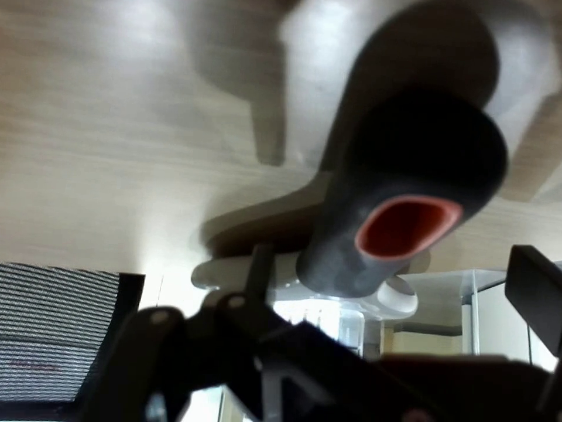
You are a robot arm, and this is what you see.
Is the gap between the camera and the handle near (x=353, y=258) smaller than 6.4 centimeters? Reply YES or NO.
NO
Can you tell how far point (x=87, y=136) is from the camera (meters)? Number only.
0.137
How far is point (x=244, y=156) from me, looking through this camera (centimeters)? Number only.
13.6
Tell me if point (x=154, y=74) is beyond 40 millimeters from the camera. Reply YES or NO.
YES
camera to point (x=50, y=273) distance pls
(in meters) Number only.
0.658
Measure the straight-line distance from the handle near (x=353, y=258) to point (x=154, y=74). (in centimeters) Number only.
7.0
